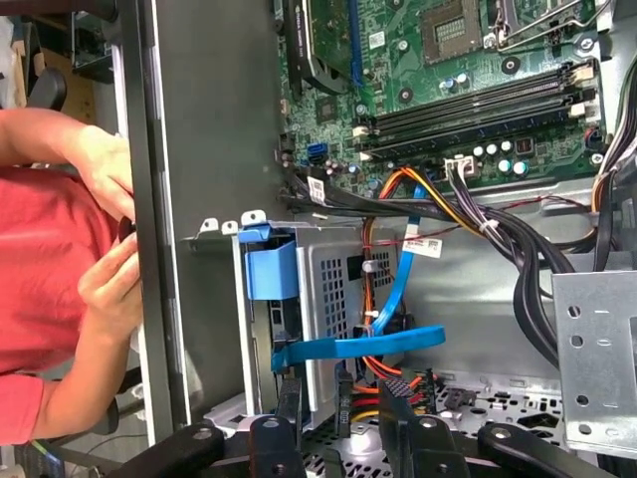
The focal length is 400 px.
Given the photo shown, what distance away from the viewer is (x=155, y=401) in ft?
0.786

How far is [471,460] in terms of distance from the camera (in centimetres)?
10.8

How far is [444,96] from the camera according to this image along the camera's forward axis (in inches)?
11.63

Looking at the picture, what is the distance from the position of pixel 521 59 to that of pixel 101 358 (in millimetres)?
594

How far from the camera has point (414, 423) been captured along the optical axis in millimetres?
112

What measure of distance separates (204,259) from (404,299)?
0.169 metres

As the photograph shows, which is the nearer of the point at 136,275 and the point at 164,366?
the point at 164,366

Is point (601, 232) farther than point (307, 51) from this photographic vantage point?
No

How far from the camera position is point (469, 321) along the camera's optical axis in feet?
1.013

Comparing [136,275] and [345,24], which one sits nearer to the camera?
[345,24]

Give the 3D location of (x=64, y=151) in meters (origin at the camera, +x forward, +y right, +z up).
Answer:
(0.535, -0.345, 0.125)

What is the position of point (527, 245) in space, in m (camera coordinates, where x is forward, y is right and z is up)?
(0.209, 0.113, -0.001)

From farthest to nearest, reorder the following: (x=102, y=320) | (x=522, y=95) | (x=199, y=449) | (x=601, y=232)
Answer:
(x=102, y=320)
(x=522, y=95)
(x=601, y=232)
(x=199, y=449)

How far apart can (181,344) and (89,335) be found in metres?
0.372

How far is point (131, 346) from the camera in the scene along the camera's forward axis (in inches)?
24.08

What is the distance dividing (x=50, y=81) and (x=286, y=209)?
0.704 metres

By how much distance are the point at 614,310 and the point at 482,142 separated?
17.5cm

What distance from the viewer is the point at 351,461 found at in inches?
7.80

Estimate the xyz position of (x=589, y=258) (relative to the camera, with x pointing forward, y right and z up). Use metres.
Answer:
(0.210, 0.147, -0.008)

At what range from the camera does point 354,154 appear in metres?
0.336

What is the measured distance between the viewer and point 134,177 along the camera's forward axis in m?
0.242

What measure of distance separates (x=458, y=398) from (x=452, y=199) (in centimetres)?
13.7

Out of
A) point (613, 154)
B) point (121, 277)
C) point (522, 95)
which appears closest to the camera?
point (613, 154)
